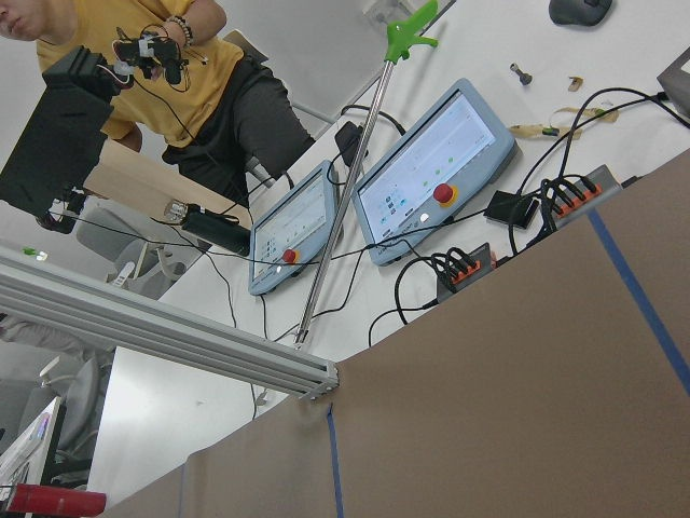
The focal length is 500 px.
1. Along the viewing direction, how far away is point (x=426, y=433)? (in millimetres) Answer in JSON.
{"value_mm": 542}
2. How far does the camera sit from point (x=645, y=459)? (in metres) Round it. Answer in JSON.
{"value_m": 0.38}
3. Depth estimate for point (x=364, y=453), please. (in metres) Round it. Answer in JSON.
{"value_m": 0.59}
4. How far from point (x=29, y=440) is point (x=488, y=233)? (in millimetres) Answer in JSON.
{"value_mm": 2260}
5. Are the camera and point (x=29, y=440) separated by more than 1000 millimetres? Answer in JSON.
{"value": true}
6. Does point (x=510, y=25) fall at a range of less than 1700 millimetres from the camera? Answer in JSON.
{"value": true}
